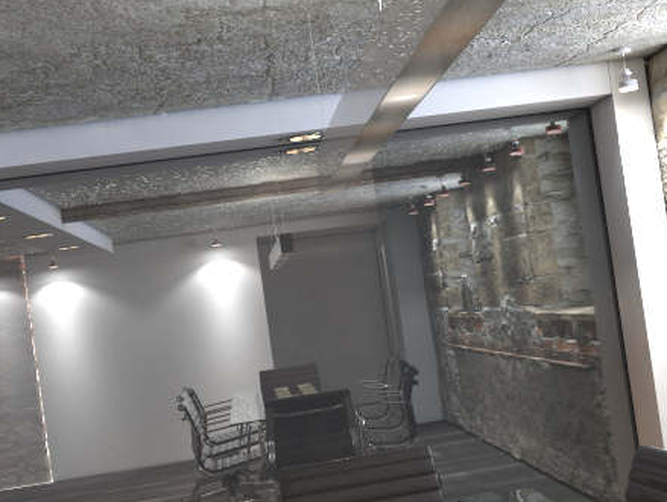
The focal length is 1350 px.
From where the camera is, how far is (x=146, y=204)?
580 cm

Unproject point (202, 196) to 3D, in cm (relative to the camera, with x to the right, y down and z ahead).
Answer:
(-55, -23, 581)

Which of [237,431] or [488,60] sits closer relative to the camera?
[488,60]

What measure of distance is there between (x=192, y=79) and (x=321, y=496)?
154 cm

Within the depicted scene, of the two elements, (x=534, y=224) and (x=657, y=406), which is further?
(x=534, y=224)

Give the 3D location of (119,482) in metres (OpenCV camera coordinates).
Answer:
(-0.89, 0.97, 5.74)

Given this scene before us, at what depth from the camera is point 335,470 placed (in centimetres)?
416

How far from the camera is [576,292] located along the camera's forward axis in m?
5.87

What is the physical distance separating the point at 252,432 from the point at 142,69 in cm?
194

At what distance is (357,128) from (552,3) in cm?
184

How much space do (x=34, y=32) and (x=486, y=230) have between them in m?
2.65

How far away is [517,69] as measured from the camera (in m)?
5.44

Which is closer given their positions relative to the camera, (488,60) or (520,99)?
(488,60)

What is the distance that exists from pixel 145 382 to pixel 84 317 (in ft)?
1.22

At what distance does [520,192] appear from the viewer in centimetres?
588

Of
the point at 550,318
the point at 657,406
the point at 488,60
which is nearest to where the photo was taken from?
the point at 488,60

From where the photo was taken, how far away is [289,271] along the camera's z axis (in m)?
5.82

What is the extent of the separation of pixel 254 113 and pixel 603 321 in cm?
179

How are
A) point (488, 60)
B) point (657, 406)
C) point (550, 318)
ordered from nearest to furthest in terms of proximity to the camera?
point (488, 60) → point (657, 406) → point (550, 318)

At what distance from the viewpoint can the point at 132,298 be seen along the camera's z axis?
5772 mm

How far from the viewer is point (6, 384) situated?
573cm

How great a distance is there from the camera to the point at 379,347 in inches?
230

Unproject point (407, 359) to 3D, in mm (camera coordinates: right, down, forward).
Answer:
(323, 469, 5812)
